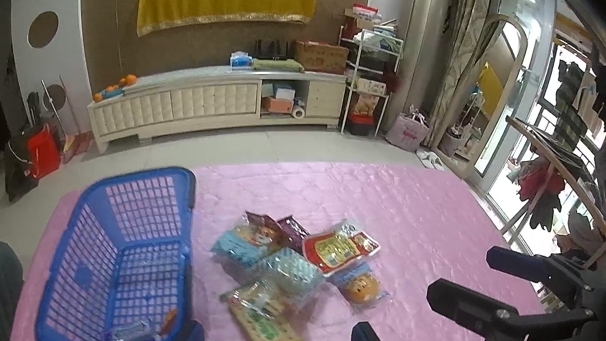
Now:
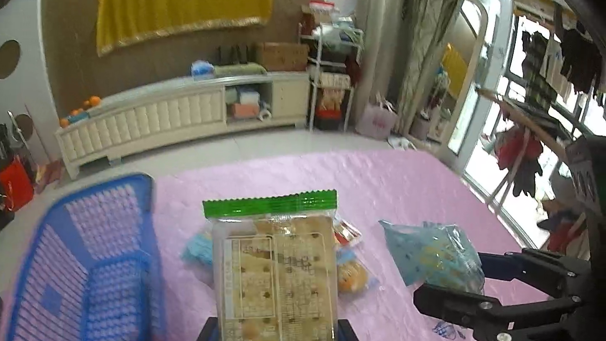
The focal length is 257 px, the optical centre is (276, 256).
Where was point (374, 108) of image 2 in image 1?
[406, 119]
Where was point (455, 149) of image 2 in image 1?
[481, 170]
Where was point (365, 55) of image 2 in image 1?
[403, 65]
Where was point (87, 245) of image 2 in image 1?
[121, 227]
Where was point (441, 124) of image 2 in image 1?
[471, 142]
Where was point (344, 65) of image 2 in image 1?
[381, 72]
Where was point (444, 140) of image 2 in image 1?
[472, 158]
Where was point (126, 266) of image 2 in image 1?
[157, 251]
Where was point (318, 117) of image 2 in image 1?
[350, 121]
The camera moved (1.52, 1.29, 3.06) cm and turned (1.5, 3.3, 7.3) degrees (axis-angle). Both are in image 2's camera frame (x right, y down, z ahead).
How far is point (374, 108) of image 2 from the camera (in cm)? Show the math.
Same point in image 1: (406, 119)
Lens distortion: too large to triangulate
Estimated depth ≈ 154.8 cm
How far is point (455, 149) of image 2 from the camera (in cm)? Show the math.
Same point in image 1: (481, 170)
Lens distortion: too large to triangulate
Estimated depth ≈ 155.2 cm
